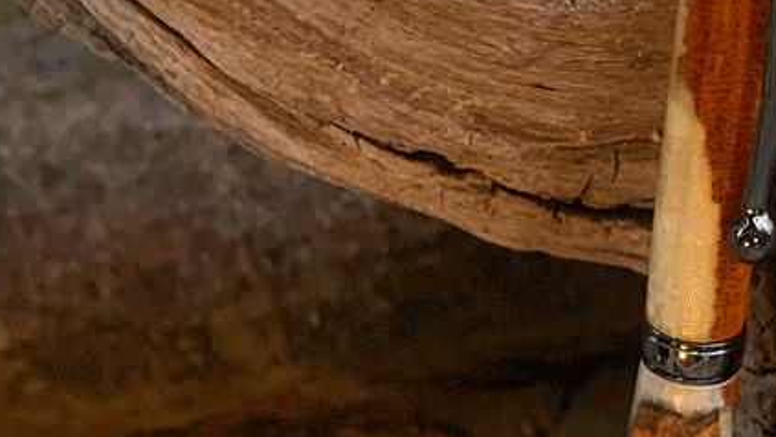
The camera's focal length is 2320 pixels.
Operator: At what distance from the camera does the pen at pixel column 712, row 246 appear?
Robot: 22.8 centimetres.
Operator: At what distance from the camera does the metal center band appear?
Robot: 23.1 centimetres.
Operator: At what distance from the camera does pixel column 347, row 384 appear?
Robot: 36.6 centimetres.
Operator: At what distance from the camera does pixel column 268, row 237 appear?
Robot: 35.3 centimetres.
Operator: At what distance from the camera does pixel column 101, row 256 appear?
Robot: 34.8 centimetres.
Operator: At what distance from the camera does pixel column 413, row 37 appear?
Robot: 24.3 centimetres.
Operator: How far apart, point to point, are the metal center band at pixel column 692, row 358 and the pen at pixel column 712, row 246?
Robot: 1.2 centimetres.
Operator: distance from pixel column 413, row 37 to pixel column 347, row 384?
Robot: 13.2 centimetres.
